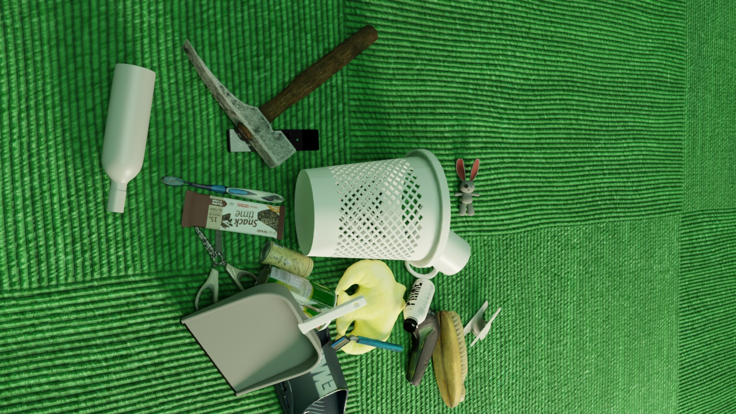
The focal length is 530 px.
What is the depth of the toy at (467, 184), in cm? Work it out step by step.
Edge pixels: (462, 159), (461, 216)
True size across the line of sight ~ 11.1 cm
Size in the image = sqrt((462 - 461)**2 + (216 - 159)**2) = 57 px
Distance = focal length * true size / size in the image = 530 * 11.1 / 57 = 103.2 cm
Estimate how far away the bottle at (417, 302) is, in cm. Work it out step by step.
Edge pixels: (427, 279), (408, 331)
True size across the line of sight ~ 10.0 cm
Size in the image = sqrt((427 - 408)**2 + (331 - 279)**2) = 55 px
Distance = focal length * true size / size in the image = 530 * 10.0 / 55 = 96.4 cm
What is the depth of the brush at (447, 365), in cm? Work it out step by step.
Edge pixels: (450, 311), (449, 407)
True size across the line of sight ~ 18.5 cm
Size in the image = sqrt((450 - 449)**2 + (407 - 311)**2) = 96 px
Distance = focal length * true size / size in the image = 530 * 18.5 / 96 = 102.1 cm
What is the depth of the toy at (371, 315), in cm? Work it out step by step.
Edge pixels: (362, 259), (362, 354)
True size across the line of sight ~ 16.2 cm
Size in the image = 354 - 259 = 95 px
Distance = focal length * true size / size in the image = 530 * 16.2 / 95 = 90.4 cm
